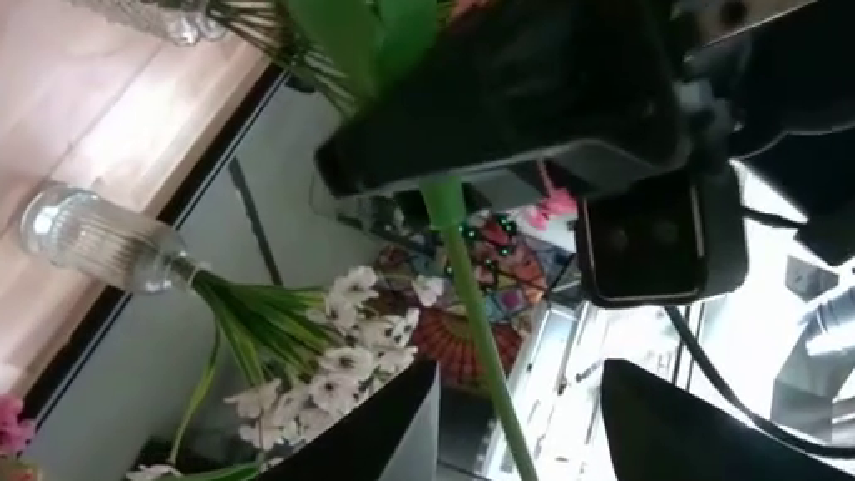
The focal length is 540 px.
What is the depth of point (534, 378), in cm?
525.5
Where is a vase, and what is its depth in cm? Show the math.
Pixel: (95, 238)
Edges: (96, 278), (122, 208)
Size in pixels = sqrt((122 - 96)**2 + (278 - 208)**2) = 75 px
True size ~ 6.0 cm
Distance from the camera = focal length * true size / size in pixels = 540 * 6.0 / 75 = 43.2 cm
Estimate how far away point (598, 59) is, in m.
0.127
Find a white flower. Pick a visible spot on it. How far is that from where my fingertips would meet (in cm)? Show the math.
Where the fingertips would meet: at (535, 386), depth ~ 10.9 cm
White flower: at (346, 360), depth ~ 40.0 cm
Ahead = object depth - fingertip depth = 40.0 - 10.9 = 29.1 cm
Right of the fingertips ~ -11.1 cm
Down from the fingertips ~ 3.0 cm
Total distance = sqrt(ahead**2 + right**2 + down**2) = sqrt(29.1**2 + (-11.1)**2 + 3.0**2) = 31.3 cm
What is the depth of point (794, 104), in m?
0.128
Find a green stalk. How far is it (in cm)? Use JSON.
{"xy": [443, 193], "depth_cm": 13.3}
